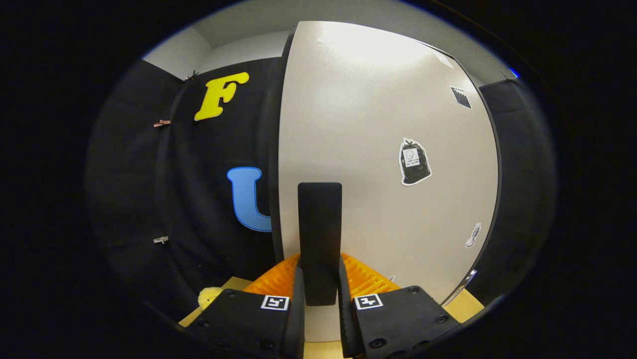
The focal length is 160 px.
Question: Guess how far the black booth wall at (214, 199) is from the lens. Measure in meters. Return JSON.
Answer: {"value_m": 0.582}

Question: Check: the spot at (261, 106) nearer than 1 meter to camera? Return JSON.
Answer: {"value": true}

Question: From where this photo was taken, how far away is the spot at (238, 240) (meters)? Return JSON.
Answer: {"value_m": 0.594}

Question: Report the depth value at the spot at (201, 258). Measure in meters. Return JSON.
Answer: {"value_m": 0.589}

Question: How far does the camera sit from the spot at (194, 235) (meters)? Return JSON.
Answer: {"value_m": 0.578}

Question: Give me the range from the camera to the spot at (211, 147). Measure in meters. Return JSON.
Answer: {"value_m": 0.574}

